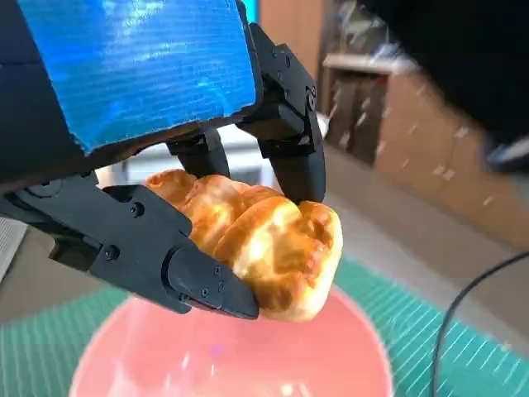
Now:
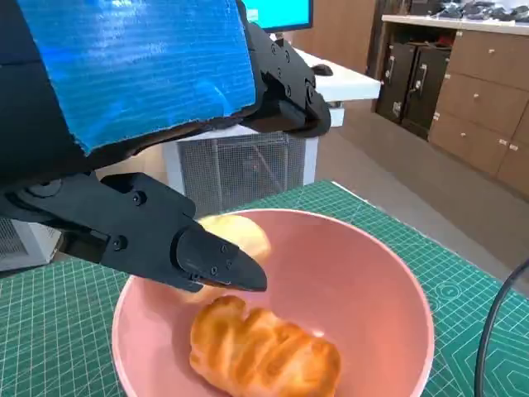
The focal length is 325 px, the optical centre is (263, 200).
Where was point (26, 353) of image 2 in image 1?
out of view
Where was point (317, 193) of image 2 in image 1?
hidden
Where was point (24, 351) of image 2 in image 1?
out of view
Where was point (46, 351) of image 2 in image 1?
out of view
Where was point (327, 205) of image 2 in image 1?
hidden
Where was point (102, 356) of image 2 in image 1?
out of view
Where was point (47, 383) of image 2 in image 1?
out of view
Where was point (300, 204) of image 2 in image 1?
hidden
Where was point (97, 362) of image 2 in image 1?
out of view
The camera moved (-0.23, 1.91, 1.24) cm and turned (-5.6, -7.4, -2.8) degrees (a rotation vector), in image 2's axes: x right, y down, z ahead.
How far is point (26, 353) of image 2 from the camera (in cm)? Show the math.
Same point in image 1: out of view, so can't triangulate
Depth by eye ≈ 27.5 cm
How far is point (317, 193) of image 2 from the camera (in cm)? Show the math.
Same point in image 1: hidden, so can't triangulate
Depth by eye ≈ 51.2 cm
